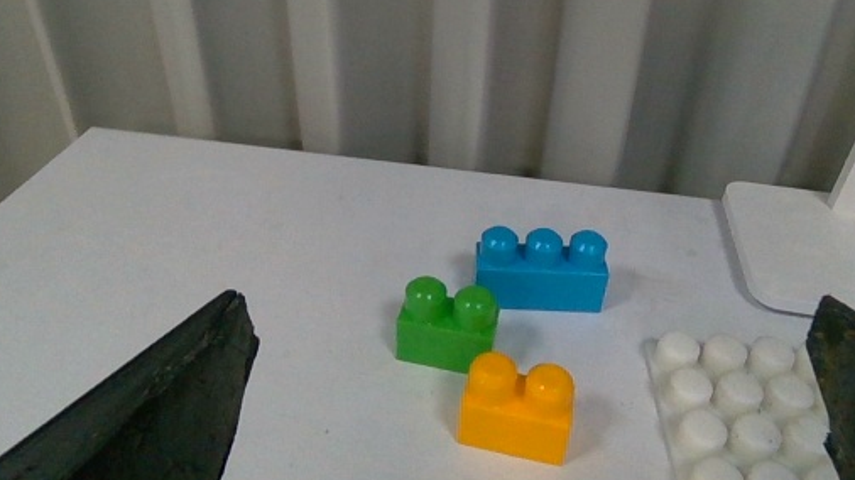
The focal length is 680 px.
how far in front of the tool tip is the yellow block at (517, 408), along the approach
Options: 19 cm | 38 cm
19 cm

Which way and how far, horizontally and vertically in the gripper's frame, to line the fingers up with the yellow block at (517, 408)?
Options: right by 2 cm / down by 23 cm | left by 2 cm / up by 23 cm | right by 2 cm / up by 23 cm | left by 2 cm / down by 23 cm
right by 2 cm / down by 23 cm

